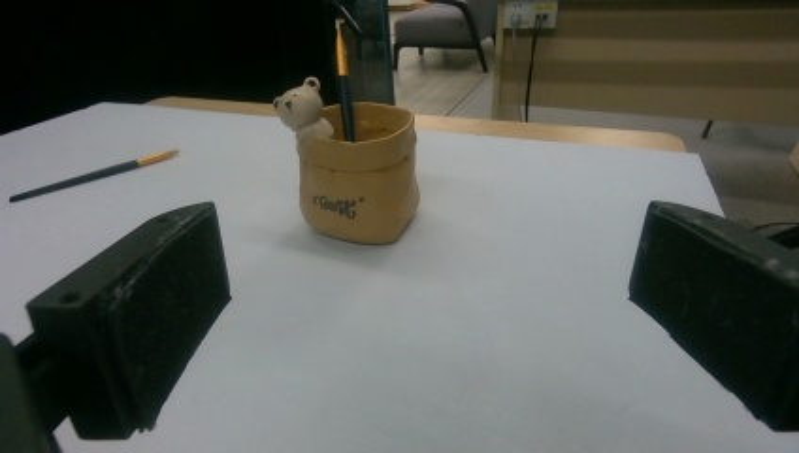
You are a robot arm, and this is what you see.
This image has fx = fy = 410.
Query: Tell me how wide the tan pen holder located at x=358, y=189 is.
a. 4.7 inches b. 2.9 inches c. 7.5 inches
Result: b
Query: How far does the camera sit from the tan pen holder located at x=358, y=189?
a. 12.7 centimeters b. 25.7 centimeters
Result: b
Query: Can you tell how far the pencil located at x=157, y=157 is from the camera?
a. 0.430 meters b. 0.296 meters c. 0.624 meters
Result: a
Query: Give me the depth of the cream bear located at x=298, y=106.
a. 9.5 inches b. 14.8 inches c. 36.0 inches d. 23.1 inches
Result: a
